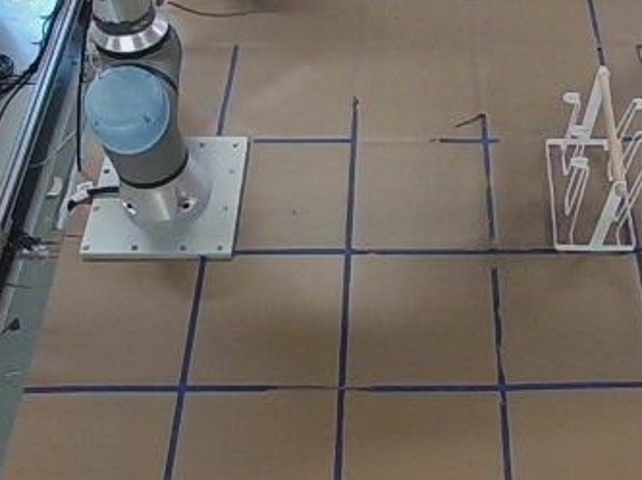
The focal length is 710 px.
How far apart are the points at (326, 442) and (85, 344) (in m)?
0.412
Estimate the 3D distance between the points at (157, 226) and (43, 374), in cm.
29.0
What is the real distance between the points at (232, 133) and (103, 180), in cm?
23.7
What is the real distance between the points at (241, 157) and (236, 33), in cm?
33.4
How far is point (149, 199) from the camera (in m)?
1.157
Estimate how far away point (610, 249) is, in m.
1.177
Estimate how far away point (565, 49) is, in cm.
140.7
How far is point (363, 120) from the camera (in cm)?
132.2
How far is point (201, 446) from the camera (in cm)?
102.3
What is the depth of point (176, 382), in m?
1.068
